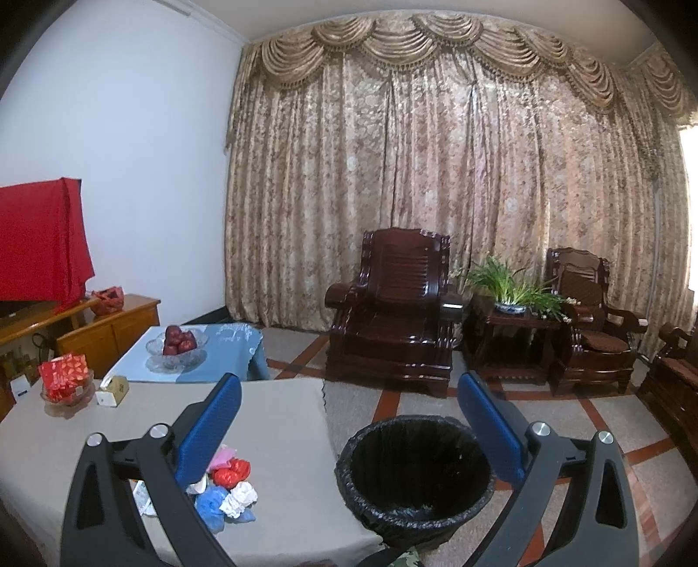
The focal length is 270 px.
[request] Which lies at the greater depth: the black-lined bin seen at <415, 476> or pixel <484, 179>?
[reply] Pixel <484, 179>
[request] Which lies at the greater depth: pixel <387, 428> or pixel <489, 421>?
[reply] Pixel <387, 428>
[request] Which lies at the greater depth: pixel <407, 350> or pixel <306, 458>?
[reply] Pixel <407, 350>
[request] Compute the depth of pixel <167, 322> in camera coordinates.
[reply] 201.4 cm
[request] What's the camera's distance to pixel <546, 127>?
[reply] 159.8 cm
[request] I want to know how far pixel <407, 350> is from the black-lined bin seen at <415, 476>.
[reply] 97.5 cm
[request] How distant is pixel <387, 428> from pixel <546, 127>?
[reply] 277.0 cm
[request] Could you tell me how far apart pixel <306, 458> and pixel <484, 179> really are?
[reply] 227.8 cm
